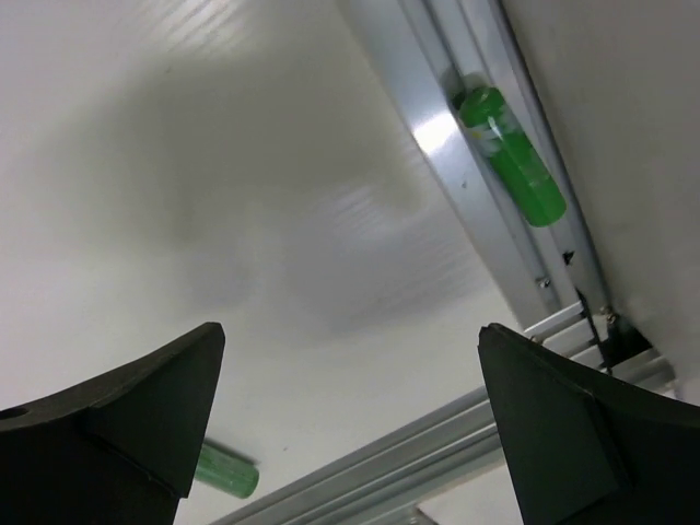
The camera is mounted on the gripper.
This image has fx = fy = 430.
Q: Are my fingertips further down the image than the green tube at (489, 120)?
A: yes
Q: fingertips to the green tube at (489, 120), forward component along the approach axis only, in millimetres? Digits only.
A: 84
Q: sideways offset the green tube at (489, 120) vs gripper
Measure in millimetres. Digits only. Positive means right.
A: 59
